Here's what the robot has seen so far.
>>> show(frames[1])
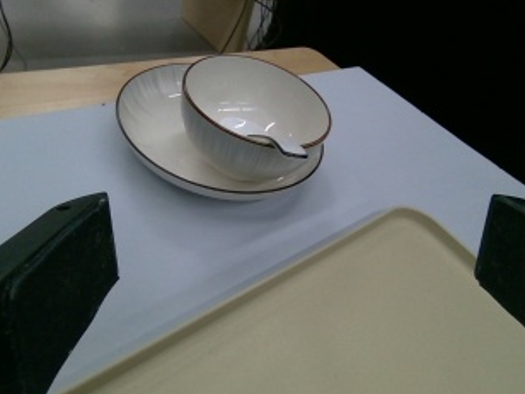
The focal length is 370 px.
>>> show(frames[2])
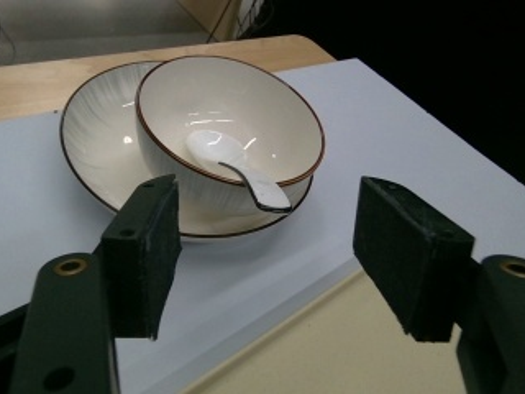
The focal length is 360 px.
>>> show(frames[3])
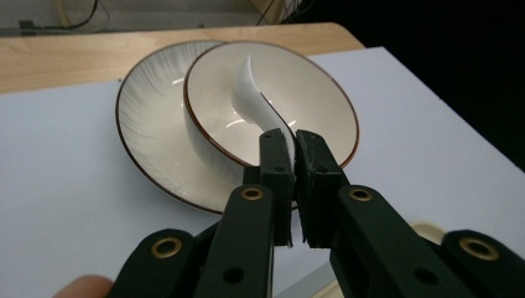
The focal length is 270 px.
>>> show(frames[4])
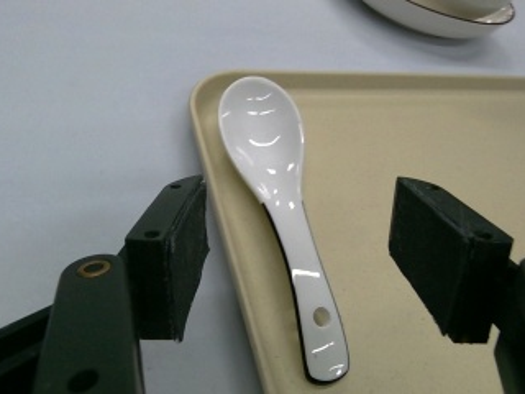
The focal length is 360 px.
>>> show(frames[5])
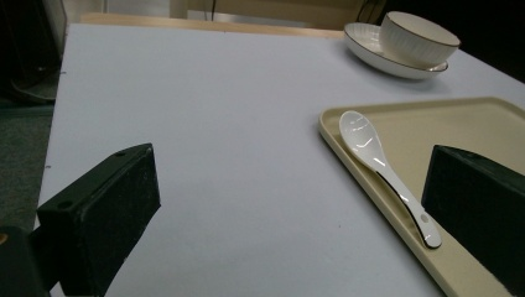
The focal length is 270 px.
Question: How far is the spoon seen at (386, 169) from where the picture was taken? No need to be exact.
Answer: ~9 inches

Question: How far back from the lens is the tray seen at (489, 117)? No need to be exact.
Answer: ~15 inches

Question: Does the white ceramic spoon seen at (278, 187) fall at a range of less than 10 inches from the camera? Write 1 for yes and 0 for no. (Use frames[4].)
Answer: 1

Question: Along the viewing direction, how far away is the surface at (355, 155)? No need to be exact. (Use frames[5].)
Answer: ~10 inches

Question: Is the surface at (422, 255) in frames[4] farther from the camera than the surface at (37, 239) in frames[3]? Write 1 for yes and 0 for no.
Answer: 0

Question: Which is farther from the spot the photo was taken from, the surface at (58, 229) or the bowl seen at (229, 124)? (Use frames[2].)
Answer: the bowl seen at (229, 124)

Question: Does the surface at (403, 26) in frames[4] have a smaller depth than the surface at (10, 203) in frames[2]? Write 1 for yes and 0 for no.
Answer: 0

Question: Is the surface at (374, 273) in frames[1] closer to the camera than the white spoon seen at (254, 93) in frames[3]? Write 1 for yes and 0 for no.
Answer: 0

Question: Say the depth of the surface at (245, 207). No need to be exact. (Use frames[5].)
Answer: ~8 inches

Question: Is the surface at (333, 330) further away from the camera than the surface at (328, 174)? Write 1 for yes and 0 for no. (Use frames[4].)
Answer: 0

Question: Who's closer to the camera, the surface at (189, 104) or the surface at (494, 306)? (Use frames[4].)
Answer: the surface at (494, 306)

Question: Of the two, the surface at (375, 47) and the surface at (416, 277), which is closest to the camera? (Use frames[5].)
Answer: the surface at (416, 277)

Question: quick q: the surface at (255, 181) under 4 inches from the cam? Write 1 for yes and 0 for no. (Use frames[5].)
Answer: 0

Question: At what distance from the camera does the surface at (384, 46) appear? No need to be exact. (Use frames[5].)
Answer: ~16 inches

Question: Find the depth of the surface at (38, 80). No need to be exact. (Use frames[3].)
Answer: ~10 inches

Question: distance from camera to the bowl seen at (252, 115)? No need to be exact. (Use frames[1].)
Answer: ~13 inches

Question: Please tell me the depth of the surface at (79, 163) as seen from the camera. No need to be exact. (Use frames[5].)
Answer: ~7 inches

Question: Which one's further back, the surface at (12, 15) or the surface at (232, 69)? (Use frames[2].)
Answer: the surface at (12, 15)

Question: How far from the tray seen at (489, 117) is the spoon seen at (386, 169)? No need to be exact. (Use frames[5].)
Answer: ~11 inches

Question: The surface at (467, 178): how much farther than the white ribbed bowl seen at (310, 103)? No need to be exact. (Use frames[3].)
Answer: ~4 inches

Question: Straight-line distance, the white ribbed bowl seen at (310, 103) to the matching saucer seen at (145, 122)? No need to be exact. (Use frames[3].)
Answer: ~5 inches

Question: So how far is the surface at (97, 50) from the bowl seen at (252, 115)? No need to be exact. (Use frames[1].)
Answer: ~64 inches

